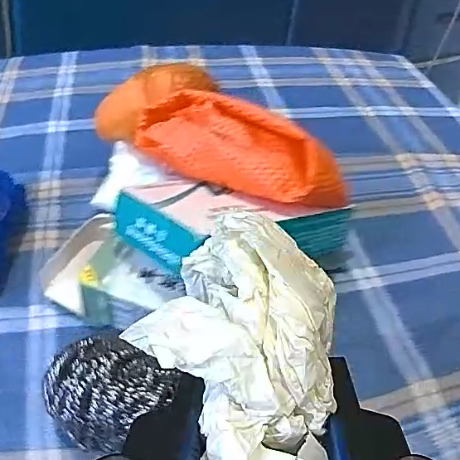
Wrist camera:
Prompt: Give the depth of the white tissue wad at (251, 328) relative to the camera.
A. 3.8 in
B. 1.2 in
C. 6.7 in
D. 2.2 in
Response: A

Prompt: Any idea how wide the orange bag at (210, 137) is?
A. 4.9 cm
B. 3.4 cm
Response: B

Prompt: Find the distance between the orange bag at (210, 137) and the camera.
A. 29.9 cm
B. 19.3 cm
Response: B

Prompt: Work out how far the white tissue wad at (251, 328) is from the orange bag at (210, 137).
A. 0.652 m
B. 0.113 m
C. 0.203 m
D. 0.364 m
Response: B

